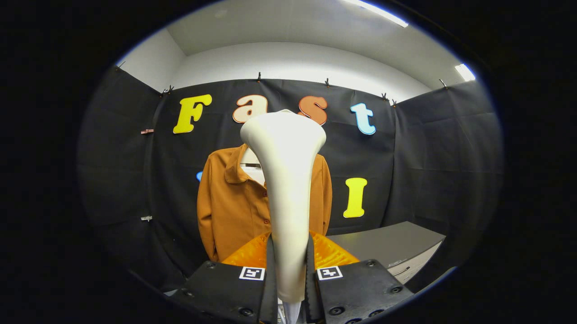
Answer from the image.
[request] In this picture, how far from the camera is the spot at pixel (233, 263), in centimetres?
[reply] roughly 7 centimetres
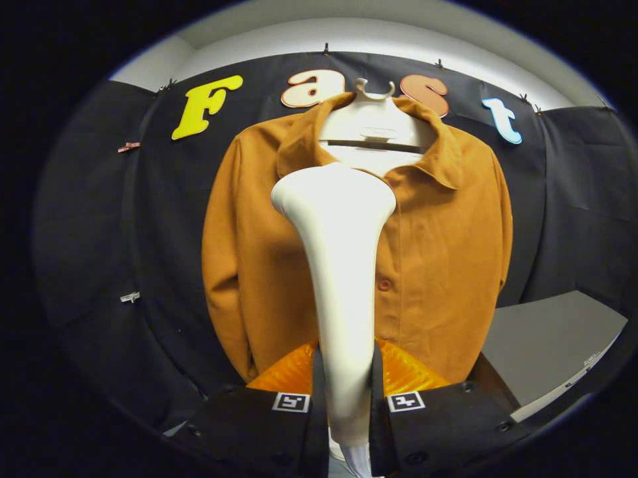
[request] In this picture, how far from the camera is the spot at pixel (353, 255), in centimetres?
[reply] roughly 11 centimetres
